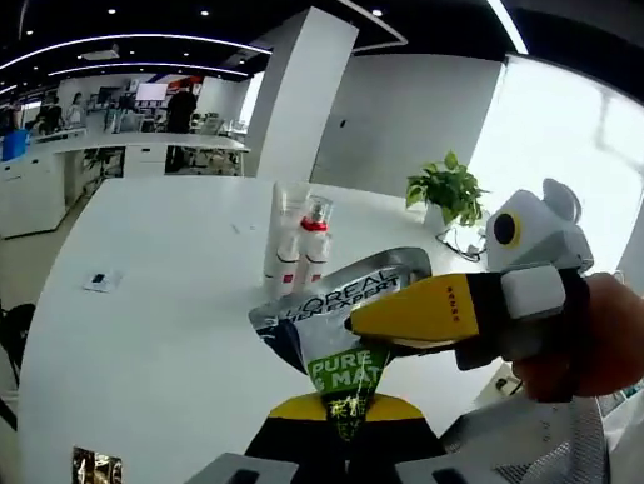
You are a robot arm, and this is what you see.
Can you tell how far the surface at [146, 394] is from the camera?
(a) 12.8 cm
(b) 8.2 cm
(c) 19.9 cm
(c)

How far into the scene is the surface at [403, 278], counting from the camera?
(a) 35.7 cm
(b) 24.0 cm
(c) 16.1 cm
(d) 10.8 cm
(d)

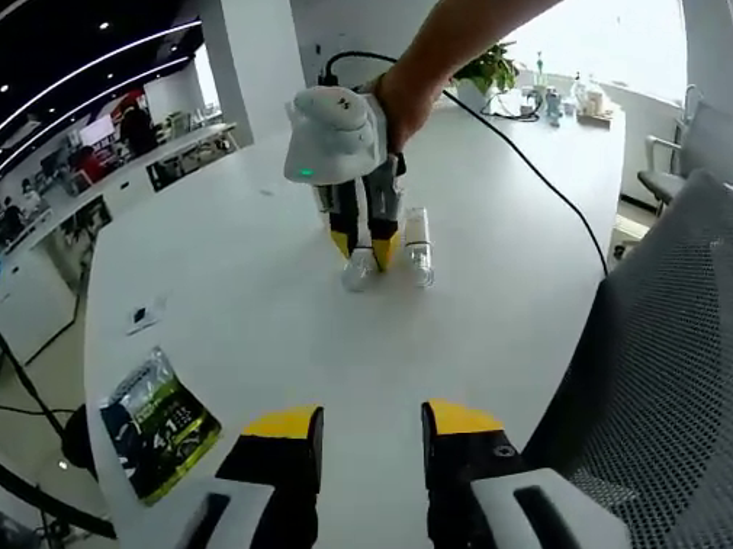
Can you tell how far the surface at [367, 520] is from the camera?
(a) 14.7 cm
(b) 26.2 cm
(a)

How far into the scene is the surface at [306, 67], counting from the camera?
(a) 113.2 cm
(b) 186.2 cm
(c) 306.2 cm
(c)

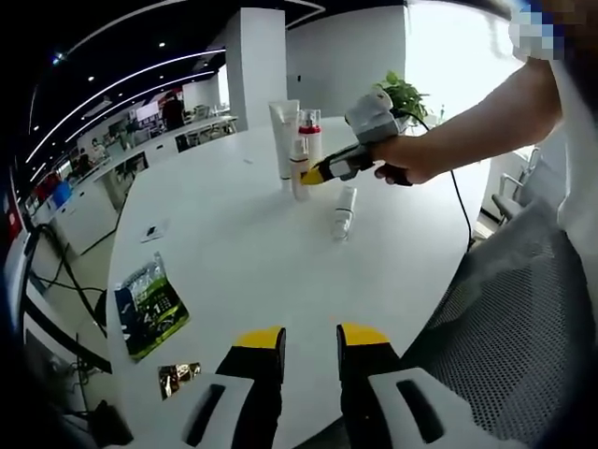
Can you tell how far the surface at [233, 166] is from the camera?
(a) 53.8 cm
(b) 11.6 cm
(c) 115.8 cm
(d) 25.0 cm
(a)

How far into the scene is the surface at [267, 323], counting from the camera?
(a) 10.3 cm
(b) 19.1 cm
(b)

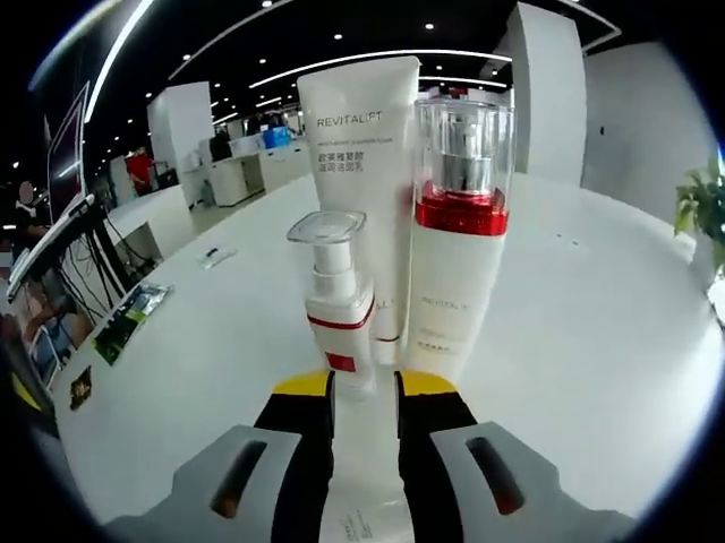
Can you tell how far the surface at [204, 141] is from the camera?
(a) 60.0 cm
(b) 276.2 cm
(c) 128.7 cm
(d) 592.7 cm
(b)

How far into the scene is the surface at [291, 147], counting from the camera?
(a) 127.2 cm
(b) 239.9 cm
(b)

